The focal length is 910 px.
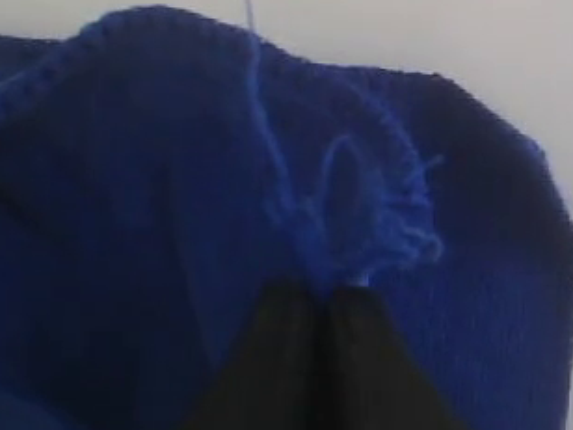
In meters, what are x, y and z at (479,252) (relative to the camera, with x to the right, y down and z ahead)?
(0.041, 0.008, 0.194)

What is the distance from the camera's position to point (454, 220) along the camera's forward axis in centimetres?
19.5

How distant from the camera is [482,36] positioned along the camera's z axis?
211 millimetres

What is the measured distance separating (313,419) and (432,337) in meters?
0.087

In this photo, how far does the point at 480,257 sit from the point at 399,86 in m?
0.042

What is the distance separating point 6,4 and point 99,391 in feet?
0.318

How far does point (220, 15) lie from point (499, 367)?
102mm

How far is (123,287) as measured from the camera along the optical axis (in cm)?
19.5

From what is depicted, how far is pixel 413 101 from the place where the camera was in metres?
0.202

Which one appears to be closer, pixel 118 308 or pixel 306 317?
pixel 306 317

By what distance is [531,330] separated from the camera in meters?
0.191

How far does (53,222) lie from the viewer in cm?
19.8

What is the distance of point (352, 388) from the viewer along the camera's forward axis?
0.302ft

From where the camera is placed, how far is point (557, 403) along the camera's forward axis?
190 millimetres

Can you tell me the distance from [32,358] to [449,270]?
0.289 ft

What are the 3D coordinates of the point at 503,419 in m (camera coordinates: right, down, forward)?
(0.043, 0.040, 0.188)

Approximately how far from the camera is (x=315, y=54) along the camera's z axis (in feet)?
0.702

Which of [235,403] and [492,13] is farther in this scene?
[492,13]

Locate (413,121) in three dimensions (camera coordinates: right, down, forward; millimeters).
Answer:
(28, -20, 200)

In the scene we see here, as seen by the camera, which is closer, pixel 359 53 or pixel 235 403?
pixel 235 403
